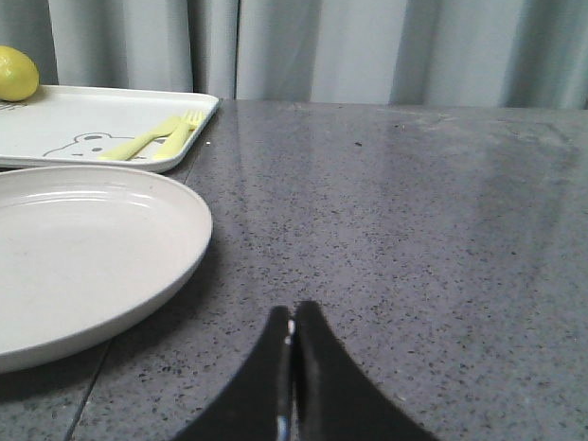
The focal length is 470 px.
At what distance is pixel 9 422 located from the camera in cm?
18.3

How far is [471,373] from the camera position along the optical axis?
0.22 m

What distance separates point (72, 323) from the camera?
0.23m

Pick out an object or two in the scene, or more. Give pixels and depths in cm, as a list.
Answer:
- plate (77, 252): 28.6 cm

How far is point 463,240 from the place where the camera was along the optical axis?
32.7 centimetres

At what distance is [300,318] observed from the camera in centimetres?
10.3

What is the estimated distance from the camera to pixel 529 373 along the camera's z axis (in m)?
0.22

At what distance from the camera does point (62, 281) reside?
0.26 m

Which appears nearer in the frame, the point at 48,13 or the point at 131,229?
the point at 131,229

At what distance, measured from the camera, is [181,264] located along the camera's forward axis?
0.876 ft

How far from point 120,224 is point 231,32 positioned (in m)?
0.41

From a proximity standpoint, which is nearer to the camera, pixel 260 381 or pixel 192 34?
pixel 260 381

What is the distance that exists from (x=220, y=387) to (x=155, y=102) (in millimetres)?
493

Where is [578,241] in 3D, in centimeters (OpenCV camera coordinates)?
(20.1, 1.5, 33.4)

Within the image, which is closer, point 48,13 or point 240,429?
point 240,429

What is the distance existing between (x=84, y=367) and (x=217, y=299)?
7.3 cm

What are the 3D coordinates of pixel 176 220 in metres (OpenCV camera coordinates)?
(-0.078, 0.000, 0.308)

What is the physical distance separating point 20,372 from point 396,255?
0.706 feet
